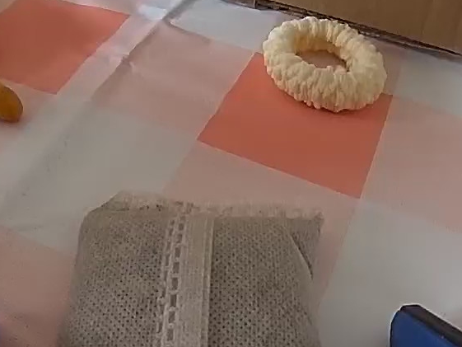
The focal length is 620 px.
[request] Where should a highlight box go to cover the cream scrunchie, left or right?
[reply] Right
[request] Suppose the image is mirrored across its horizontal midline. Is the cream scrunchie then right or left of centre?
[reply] Right
